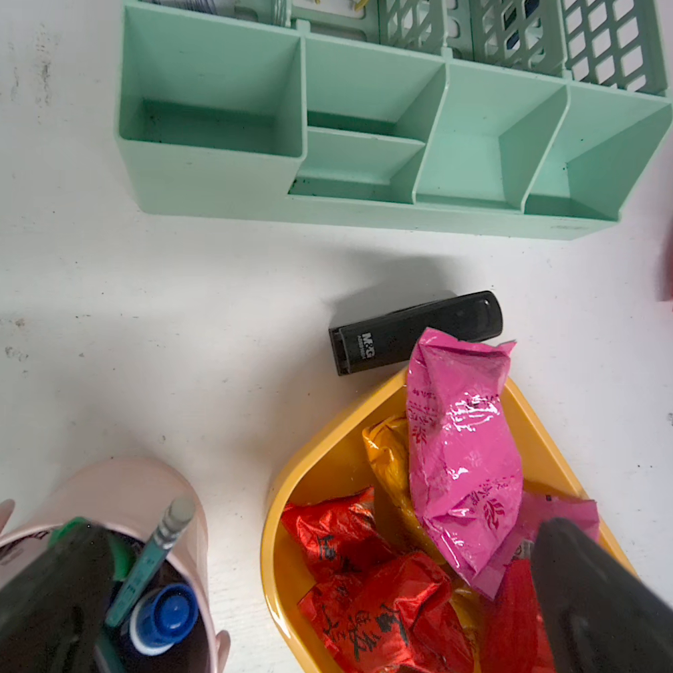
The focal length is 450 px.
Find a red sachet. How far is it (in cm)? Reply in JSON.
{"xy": [335, 530], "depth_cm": 23.6}
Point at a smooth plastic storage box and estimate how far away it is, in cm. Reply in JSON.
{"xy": [468, 107], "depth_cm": 28.4}
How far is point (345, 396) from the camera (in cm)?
29.1
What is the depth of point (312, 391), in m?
0.286
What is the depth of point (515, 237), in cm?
34.6
